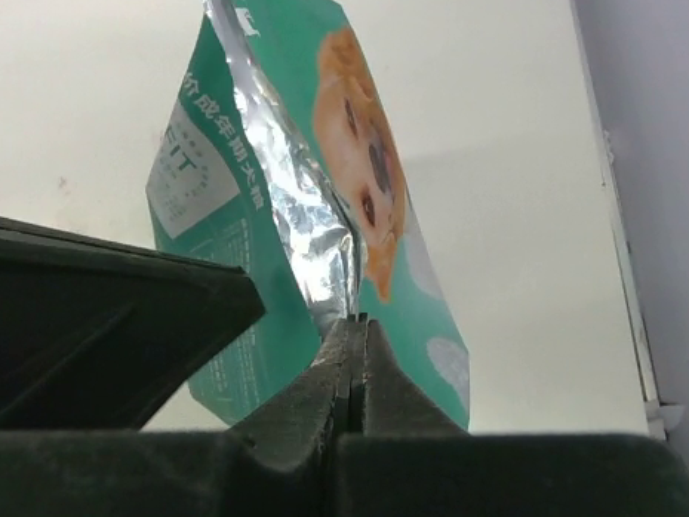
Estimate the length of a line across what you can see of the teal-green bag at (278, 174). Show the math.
Physical span ≈ 12.3 cm
Endpoints: (150, 205), (395, 147)
Apparent span = √((395 - 150)² + (205 - 147)²) = 252 px
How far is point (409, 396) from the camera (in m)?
0.10
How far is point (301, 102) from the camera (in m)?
0.19
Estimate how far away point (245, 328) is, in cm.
15.6
